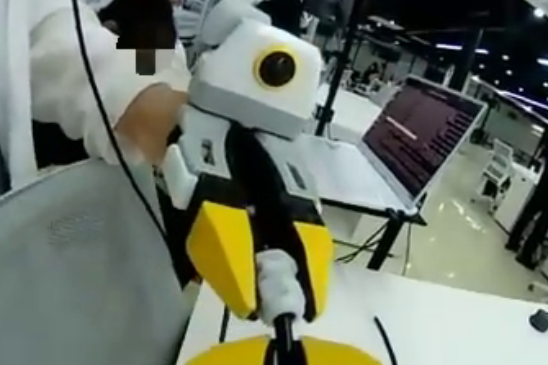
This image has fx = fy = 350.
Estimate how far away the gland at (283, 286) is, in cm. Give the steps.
True size ≈ 1.7 cm
Edge pixels: (257, 288), (299, 286)
Apparent size = √((299 − 257)² + (288 − 286)²) = 42 px
Distance from the camera = focal length × true size / apparent size = 350 × 1.7 / 42 = 14.2 cm
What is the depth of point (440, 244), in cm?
272.9
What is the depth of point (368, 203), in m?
0.609
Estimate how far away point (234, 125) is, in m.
0.209
